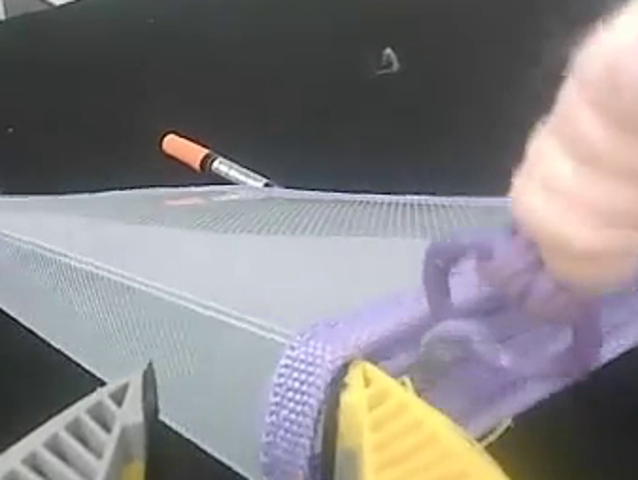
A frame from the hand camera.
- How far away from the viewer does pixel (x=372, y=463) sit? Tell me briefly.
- About 11.4 cm.
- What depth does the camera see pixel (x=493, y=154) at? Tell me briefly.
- Roughly 40.3 cm from the viewpoint.
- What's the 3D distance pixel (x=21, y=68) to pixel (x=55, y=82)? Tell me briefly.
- Somewhere around 2.7 cm.
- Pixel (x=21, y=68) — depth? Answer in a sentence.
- The depth is 45.4 cm.
